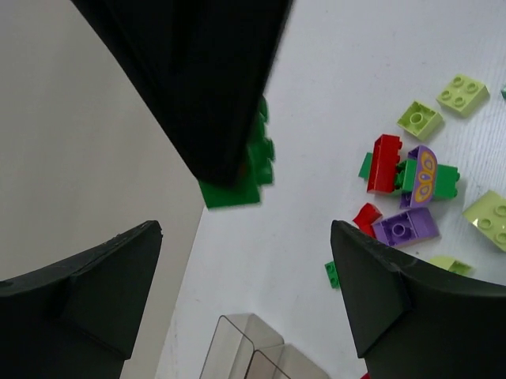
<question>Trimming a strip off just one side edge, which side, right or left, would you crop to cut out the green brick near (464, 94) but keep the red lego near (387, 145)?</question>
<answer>Right.</answer>
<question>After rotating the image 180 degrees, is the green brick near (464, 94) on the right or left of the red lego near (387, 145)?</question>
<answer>Left.</answer>
